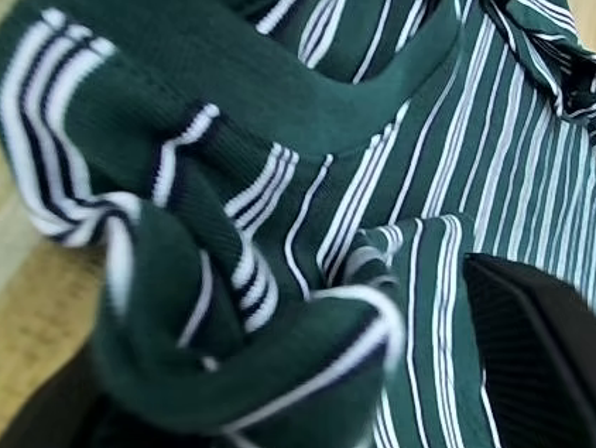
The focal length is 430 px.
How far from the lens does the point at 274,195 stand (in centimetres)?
10.8

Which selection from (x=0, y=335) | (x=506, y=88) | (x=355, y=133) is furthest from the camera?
(x=506, y=88)

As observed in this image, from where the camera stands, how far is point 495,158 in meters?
0.209

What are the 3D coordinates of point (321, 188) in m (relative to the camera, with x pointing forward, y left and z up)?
(0.121, -0.007, 0.010)

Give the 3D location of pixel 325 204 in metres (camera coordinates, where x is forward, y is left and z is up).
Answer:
(0.122, -0.008, 0.006)

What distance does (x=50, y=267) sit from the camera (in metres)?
0.096

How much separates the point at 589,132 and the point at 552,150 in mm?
73

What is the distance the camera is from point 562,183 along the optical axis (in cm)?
26.9

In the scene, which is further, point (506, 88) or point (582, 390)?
point (506, 88)

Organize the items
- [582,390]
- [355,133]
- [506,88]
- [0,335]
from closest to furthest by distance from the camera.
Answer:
[582,390]
[0,335]
[355,133]
[506,88]

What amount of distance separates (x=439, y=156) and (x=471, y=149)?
0.030 metres

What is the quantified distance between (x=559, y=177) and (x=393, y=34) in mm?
184

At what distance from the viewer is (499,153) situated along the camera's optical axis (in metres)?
0.213

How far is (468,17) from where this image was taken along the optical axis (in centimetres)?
19.9

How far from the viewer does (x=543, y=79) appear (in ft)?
0.811

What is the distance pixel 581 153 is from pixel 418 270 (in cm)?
22.9

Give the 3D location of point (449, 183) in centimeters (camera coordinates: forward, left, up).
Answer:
(17.7, -6.5, 1.8)

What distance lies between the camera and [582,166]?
0.963 ft

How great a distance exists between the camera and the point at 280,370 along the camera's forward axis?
0.065m

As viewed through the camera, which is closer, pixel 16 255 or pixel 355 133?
pixel 16 255

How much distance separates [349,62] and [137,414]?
11.5 cm

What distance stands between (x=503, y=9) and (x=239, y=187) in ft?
0.660
